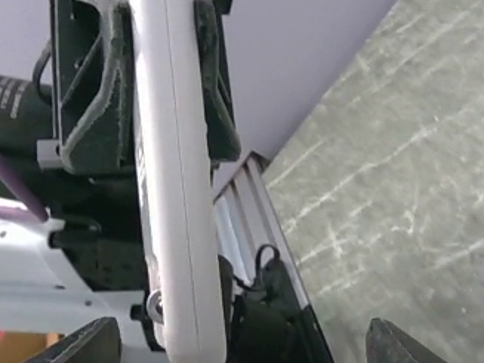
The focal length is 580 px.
Operator: The remote control sits on which side of the fingers, left or right?
A: right
B: left
Robot: B
Operator: how far ahead of the gripper tips is the remote control along its axis
A: 0.026 m
B: 0.038 m
C: 0.017 m
Robot: B
